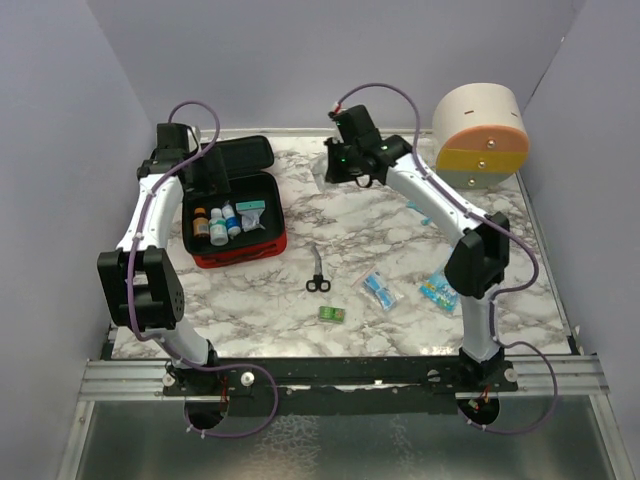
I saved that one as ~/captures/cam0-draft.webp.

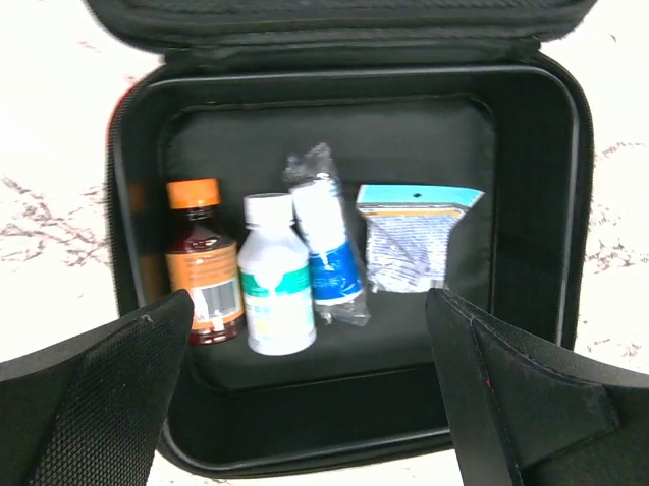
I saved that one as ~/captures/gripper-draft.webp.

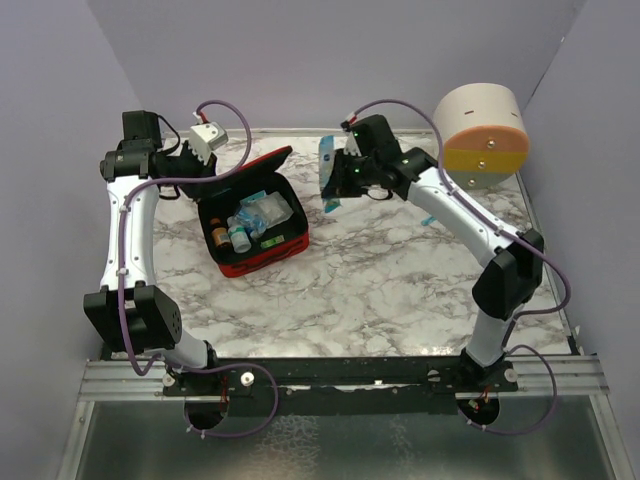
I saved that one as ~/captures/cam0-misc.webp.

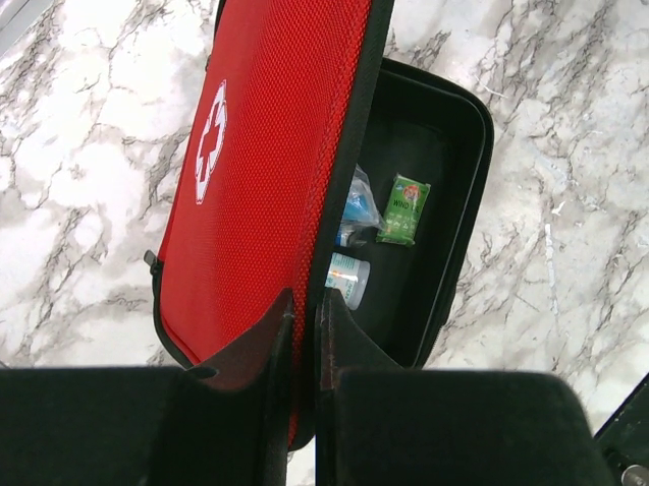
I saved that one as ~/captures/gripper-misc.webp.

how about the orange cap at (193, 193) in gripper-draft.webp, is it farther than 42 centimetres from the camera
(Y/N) N
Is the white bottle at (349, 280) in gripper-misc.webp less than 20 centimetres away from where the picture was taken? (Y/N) N
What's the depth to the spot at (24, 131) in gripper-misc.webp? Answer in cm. It's roughly 40.6 centimetres from the lens.
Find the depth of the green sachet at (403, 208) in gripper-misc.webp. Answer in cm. It's about 36.7 centimetres away.
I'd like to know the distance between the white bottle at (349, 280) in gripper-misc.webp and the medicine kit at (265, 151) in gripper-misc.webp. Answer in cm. Best guess: 20.8 centimetres.
